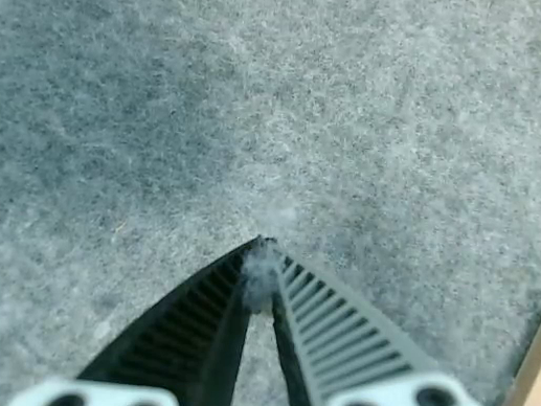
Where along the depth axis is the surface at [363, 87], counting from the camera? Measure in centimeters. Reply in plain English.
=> The estimated depth of the surface at [363, 87] from the camera is 18.0 cm.
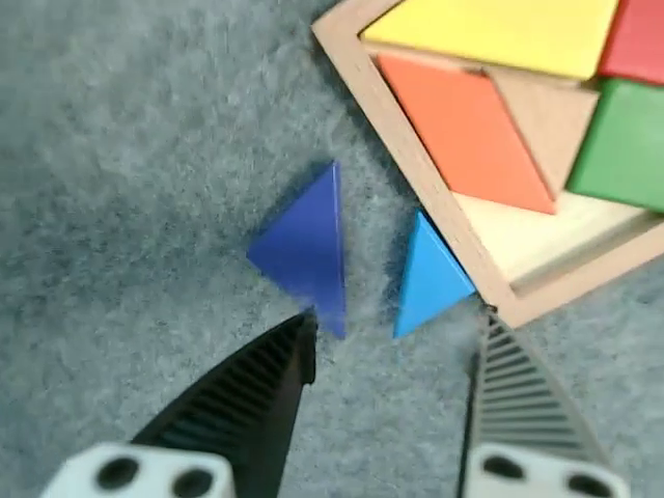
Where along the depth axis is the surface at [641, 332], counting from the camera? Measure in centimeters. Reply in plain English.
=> The estimated depth of the surface at [641, 332] from the camera is 16.7 cm.
